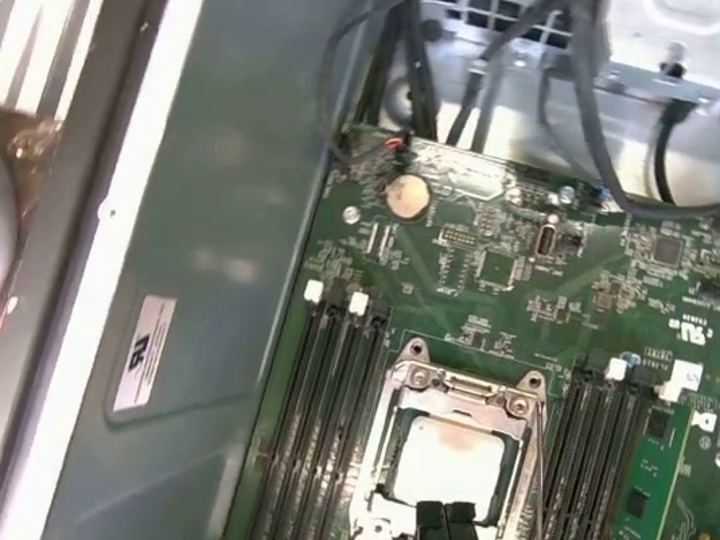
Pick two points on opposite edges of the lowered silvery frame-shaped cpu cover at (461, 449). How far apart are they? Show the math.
Physical size ≈ 8.0 cm
Opposite edges: (365, 446), (541, 452)
Apparent size = sqrt((541 - 365)^2 + (452 - 446)^2) = 176 px
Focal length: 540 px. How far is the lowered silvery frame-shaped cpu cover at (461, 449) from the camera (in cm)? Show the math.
Distance from the camera = focal length * physical size / apparent size = 540 * 8.0 / 176 = 24.5 cm
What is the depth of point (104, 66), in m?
0.10
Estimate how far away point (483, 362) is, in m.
0.25
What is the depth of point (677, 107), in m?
0.26
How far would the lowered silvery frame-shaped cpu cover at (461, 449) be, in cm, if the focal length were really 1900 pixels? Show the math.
Distance from the camera = focal length * physical size / apparent size = 1900 * 8.0 / 176 = 86.4 cm
